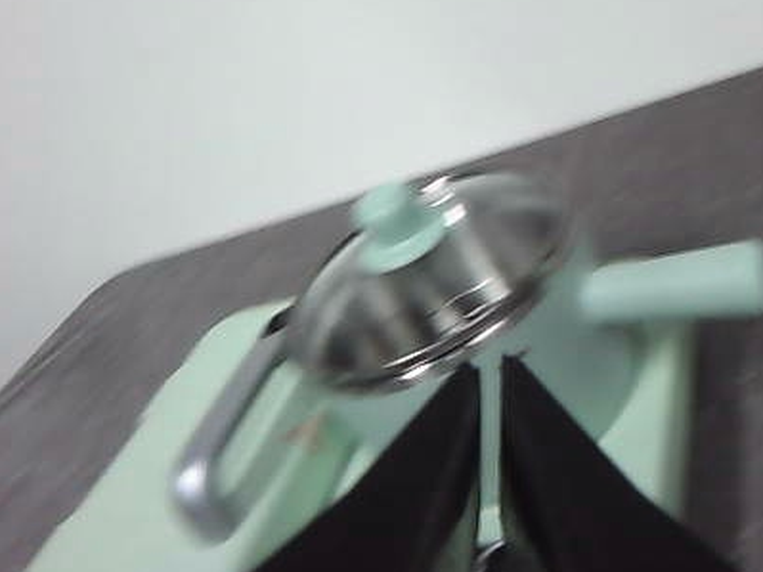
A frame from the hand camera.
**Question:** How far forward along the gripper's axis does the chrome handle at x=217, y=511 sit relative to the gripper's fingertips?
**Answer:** 221 mm

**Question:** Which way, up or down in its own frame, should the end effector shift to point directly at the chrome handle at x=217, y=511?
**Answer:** down

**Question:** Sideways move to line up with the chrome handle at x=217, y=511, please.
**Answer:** 127 mm left

